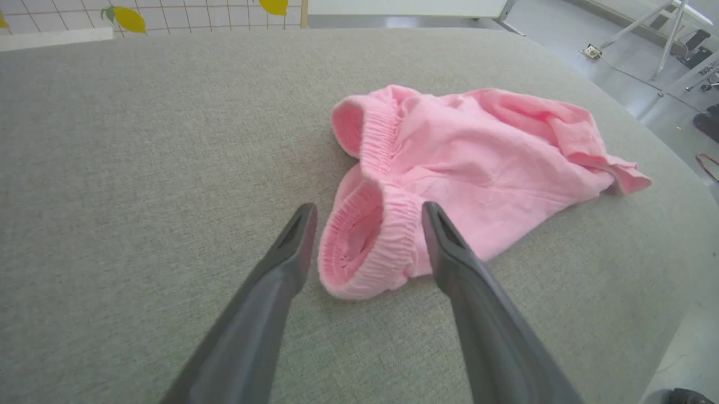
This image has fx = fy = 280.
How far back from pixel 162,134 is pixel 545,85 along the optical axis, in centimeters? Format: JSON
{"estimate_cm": 20.0}
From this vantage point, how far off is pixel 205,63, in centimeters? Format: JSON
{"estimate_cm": 24.4}
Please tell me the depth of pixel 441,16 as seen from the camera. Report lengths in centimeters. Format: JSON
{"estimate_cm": 123.8}
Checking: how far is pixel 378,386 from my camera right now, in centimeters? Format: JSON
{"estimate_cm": 13.3}
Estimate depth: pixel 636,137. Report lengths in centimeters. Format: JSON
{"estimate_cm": 36.4}
